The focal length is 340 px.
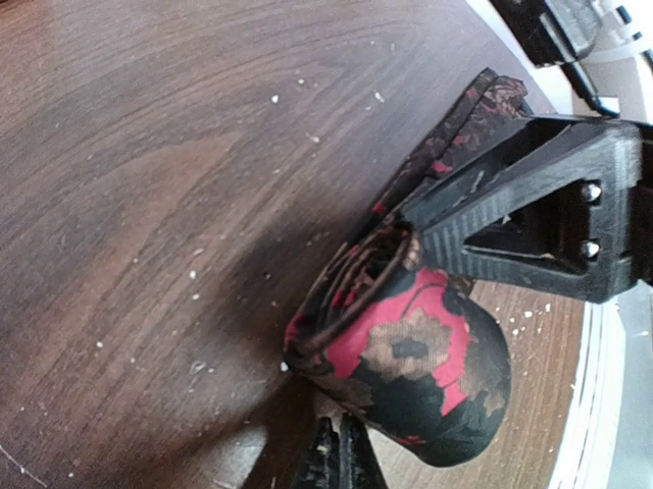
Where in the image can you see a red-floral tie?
(408,347)

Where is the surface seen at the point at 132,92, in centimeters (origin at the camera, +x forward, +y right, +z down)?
(10.4, -7.7, -6.1)

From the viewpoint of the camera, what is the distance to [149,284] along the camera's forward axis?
0.299 ft

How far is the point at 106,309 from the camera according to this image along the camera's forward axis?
0.270ft

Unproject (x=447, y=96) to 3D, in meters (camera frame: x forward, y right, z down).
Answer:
(0.223, 0.081, -0.115)

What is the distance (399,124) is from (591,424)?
0.281m

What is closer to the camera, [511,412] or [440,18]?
[511,412]

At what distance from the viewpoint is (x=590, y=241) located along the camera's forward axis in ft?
0.323

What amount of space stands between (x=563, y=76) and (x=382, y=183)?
1.533 ft

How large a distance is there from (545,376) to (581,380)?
0.070 meters

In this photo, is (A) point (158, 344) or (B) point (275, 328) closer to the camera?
(A) point (158, 344)

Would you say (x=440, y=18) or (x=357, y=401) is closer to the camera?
(x=357, y=401)

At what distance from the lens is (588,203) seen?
9.3cm

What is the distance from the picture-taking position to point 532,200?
0.318 feet

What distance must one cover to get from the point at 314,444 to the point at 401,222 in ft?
0.255

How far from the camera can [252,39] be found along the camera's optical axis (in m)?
0.143

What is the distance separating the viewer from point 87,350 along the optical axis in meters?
0.076

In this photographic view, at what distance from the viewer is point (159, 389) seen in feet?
0.274
